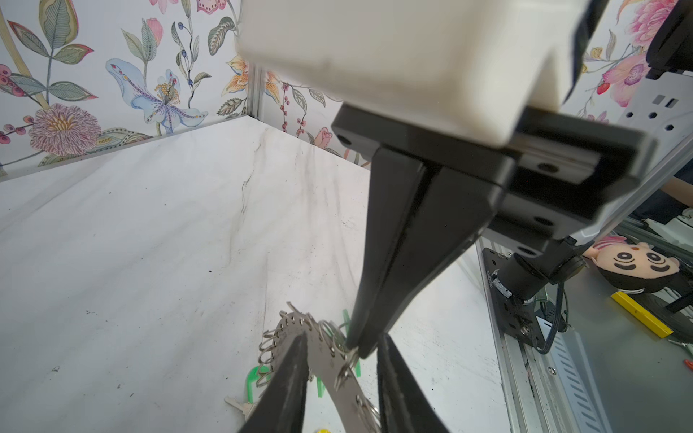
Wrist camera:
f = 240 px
From the camera, the spot at pixel (608, 72) is more distant than the spot at pixel (189, 355) by 10.7 inches.
From the camera, the spot at pixel (185, 195) is more distant than the spot at pixel (217, 266) by 3.3 inches.
From the camera, the spot at pixel (310, 134) is more distant than the spot at pixel (545, 355) by 16.8 inches.
From the viewpoint of this photo, the spot at pixel (573, 271) is 14.0 inches away.
The segment joining the spot at pixel (573, 271) and the spot at pixel (545, 355) has a length of 5.0 inches.
